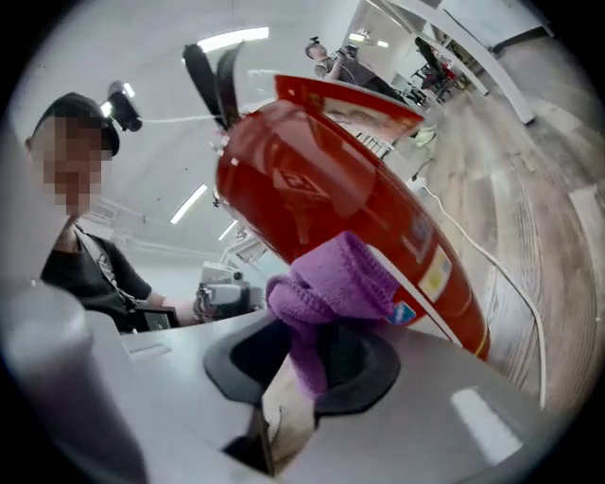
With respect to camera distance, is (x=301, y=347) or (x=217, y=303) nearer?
(x=301, y=347)

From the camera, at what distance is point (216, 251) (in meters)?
5.780

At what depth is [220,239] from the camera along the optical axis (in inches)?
227.38

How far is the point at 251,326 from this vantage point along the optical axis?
0.244ft

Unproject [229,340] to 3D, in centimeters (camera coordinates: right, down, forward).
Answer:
(-3.7, 5.0, 5.7)

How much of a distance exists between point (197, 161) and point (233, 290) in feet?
14.468

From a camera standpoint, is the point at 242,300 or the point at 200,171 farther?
the point at 200,171

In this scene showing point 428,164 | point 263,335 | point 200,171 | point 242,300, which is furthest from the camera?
point 200,171

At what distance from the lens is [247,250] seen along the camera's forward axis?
1485mm

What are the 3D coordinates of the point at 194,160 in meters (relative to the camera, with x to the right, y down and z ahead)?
(-2.831, -2.011, 2.826)

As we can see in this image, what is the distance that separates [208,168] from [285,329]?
15.881 feet

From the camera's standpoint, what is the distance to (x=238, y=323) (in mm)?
76

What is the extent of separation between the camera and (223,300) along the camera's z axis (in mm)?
166

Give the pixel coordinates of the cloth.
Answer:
(331,282)

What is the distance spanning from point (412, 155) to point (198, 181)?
486.2 centimetres

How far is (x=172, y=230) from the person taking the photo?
348.0 cm

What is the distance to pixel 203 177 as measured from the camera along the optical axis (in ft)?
11.494

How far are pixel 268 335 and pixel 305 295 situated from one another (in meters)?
0.034
